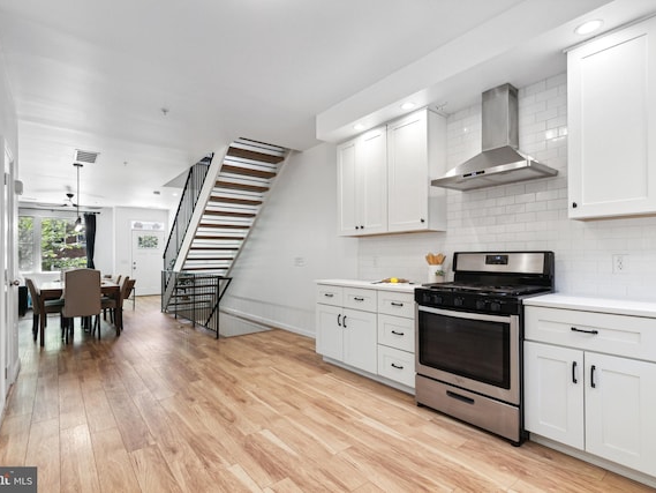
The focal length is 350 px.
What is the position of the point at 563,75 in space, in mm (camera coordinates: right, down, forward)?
(1737, -1262, 2626)

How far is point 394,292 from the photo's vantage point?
10.2ft

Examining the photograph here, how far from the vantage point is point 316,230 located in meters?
5.19

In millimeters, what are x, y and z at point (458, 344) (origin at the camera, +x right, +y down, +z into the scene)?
(946, 712, 2579)

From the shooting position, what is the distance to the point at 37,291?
5146 mm

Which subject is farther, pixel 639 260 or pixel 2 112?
pixel 2 112

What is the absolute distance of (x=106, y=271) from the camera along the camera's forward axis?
10.4 meters

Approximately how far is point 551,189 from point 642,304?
0.99 metres

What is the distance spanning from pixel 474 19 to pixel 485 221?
1.52 m

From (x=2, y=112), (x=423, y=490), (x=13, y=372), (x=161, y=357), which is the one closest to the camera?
(x=423, y=490)

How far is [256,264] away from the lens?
6.64m

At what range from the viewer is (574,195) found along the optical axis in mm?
2274

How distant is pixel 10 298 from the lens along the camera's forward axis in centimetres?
318

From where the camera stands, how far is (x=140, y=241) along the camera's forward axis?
10782 mm

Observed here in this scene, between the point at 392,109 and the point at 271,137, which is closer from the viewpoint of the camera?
the point at 392,109

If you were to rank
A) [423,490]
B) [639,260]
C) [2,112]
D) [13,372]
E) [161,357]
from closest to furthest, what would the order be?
[423,490]
[639,260]
[2,112]
[13,372]
[161,357]

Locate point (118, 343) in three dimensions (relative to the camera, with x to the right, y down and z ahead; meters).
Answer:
(-2.90, 1.34, 4.88)

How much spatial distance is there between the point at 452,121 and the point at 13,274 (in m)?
4.38

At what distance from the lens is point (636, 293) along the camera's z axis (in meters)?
2.27

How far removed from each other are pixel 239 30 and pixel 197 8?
31cm

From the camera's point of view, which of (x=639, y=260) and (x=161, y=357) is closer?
(x=639, y=260)

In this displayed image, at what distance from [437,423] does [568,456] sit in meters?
0.78

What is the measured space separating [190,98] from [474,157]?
2.78 meters
